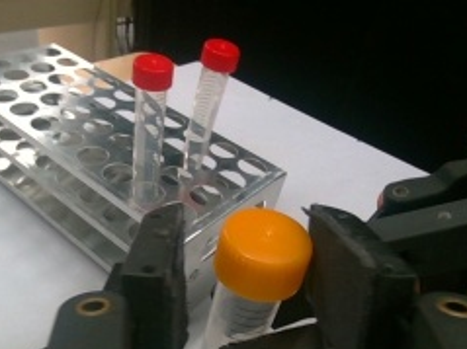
With respect to the red cap near 153,75, the orange-capped tube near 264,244 is positioned to the right in the frame.
In image terms, the vertical direction the red cap near 153,75 must move to reach the orange-capped tube is down.
the orange-capped tube is the destination; in depth from the camera, the red cap near 153,75 goes closer
